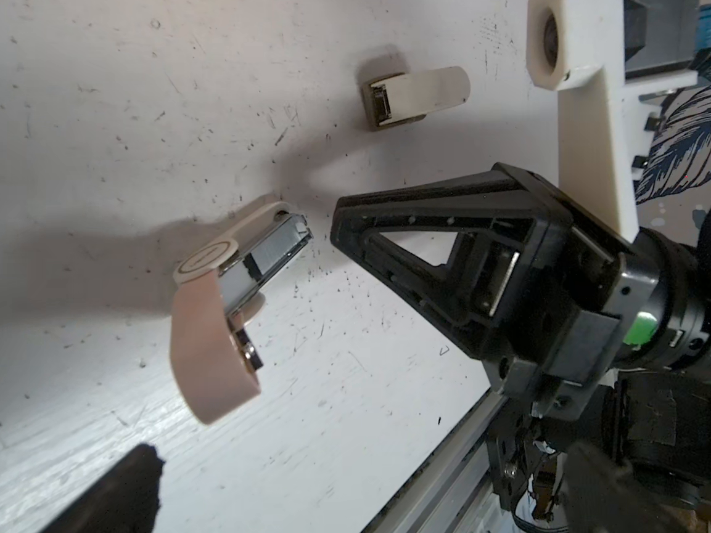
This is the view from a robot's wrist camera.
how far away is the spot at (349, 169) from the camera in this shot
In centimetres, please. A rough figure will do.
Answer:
approx. 23 cm
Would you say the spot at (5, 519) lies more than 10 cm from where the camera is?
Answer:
yep
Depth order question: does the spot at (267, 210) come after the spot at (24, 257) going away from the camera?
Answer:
yep
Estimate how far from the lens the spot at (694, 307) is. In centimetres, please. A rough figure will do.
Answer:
approx. 17 cm
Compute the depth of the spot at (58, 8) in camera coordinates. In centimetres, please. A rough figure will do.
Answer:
approx. 13 cm
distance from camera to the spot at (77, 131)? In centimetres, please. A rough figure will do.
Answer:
approx. 14 cm
